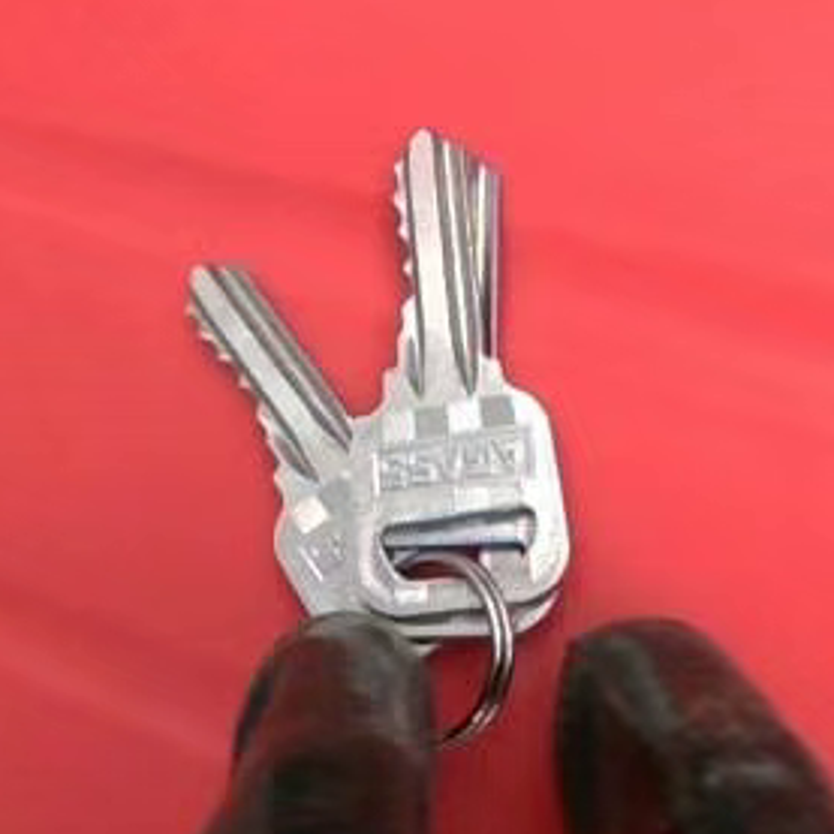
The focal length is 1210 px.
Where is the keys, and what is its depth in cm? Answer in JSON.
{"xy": [410, 462], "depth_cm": 11.5}
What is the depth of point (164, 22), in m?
0.142
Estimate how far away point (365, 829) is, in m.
0.065
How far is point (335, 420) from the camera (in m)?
0.117
